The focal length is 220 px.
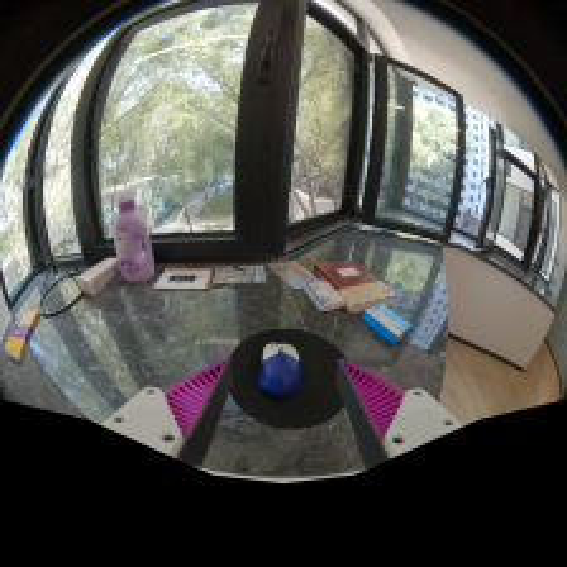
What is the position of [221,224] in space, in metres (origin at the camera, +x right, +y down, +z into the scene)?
(-0.199, -0.187, 0.671)

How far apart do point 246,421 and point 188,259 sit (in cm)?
53.4

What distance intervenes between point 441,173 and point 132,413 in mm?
1550

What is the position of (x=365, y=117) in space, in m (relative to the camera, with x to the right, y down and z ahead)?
(0.440, -0.887, 0.874)

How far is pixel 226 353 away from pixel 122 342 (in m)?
0.234

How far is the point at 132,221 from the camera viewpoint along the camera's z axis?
46.6cm

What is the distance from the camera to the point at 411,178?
3.346 feet

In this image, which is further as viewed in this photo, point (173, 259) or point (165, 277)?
point (173, 259)

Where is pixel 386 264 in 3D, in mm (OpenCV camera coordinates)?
(391, -70, 785)

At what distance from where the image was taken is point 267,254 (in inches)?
27.47

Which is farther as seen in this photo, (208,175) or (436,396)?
(208,175)

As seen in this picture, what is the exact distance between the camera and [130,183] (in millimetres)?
544

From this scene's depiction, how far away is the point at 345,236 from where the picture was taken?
1015 millimetres

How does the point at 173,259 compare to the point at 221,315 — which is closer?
the point at 221,315

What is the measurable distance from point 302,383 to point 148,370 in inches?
10.90

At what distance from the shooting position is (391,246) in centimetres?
97.1

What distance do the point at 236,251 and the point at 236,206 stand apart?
0.145m

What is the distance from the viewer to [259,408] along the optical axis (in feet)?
0.974

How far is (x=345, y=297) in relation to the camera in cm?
53.1

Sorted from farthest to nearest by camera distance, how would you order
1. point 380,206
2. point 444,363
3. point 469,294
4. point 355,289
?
point 469,294 > point 380,206 > point 355,289 > point 444,363

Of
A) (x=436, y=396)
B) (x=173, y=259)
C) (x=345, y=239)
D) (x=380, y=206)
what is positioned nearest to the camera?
(x=436, y=396)

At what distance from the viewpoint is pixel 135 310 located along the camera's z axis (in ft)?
1.484

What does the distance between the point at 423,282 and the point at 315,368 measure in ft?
1.887
